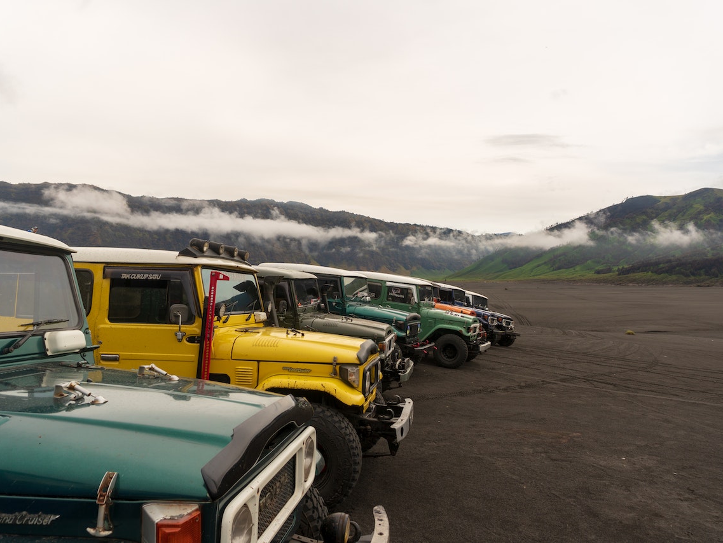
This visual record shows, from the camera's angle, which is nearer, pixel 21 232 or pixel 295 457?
pixel 295 457

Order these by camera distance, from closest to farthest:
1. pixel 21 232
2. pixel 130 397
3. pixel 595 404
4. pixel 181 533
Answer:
pixel 181 533, pixel 130 397, pixel 21 232, pixel 595 404

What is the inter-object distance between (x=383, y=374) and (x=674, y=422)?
524cm

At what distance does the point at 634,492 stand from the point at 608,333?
2149 centimetres

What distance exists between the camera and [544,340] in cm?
2028

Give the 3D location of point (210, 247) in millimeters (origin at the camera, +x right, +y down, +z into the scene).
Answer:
(-1771, -280, 5549)

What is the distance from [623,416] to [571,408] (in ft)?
2.88

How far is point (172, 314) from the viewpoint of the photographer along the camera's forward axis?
4.64 meters

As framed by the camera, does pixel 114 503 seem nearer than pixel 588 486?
Yes

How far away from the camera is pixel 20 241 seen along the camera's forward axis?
3.11m

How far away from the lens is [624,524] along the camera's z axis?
465cm

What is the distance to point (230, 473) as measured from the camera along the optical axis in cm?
189

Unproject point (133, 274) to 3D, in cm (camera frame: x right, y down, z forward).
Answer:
(-245, 3, 509)

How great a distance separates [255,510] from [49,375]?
1.59 m

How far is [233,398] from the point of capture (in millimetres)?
2607

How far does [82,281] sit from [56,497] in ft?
12.8

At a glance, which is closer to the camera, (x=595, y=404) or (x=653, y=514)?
(x=653, y=514)

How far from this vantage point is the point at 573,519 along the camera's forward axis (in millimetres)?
4698

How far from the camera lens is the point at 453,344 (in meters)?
13.0

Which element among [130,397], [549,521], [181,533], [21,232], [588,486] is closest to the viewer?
[181,533]

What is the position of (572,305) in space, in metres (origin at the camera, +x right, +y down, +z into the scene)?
(20.98, 3.38, 46.80)

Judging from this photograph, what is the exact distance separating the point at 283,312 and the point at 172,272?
9.81 feet

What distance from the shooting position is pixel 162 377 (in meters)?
2.98
